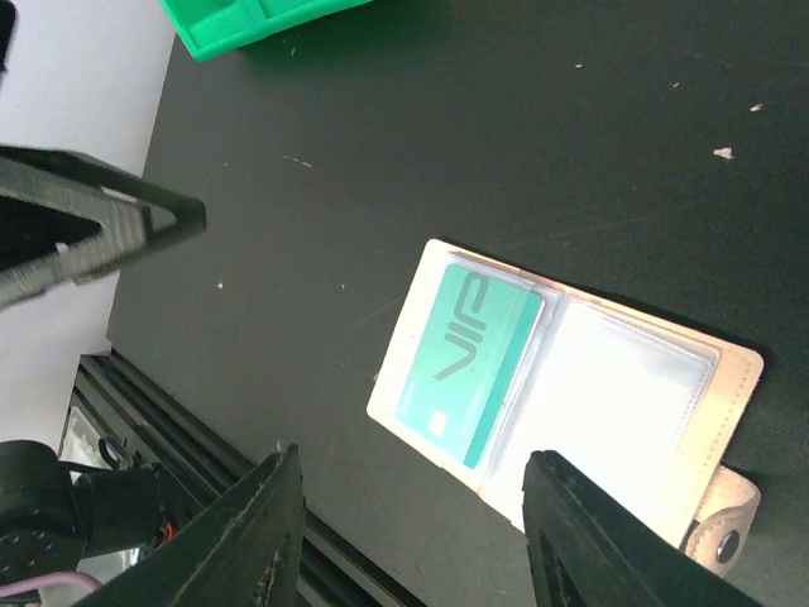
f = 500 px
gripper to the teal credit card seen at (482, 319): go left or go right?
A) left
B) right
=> B
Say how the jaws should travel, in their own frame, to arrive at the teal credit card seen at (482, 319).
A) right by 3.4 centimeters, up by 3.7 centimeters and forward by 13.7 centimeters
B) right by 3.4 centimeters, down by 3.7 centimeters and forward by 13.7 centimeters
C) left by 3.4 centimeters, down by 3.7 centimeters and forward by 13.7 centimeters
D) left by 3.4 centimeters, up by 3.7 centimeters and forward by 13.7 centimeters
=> B
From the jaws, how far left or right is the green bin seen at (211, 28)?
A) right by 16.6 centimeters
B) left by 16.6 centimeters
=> B
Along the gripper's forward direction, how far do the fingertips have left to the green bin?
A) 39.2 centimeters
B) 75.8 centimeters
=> A
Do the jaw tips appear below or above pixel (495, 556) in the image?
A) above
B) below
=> A
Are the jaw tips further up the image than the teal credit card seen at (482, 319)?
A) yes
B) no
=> B
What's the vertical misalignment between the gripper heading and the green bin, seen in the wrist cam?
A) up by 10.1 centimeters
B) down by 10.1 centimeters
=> A
